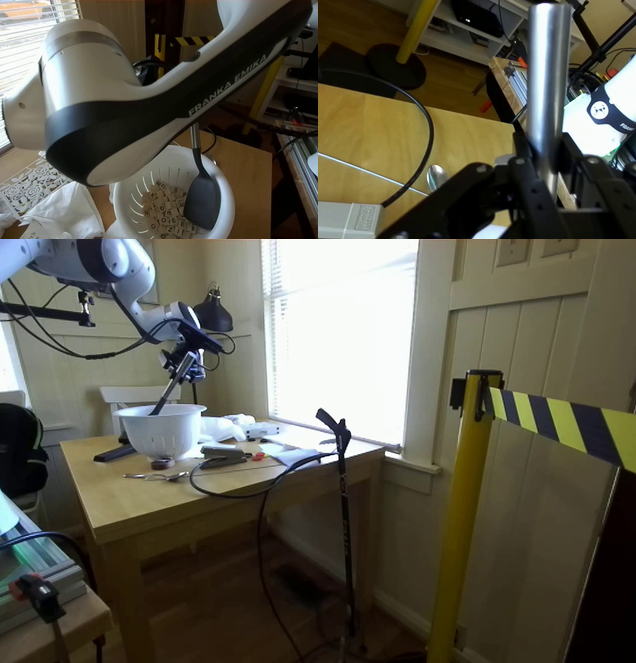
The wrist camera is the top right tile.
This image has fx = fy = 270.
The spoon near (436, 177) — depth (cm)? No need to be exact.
Estimated at 40 centimeters.

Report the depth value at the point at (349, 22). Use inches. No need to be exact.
Somewhere near 63 inches.

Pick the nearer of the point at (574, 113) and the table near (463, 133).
That's the table near (463, 133).

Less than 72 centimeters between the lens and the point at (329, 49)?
no

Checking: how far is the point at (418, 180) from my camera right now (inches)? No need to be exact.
Estimated at 16 inches.

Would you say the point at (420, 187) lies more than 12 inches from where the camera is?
yes

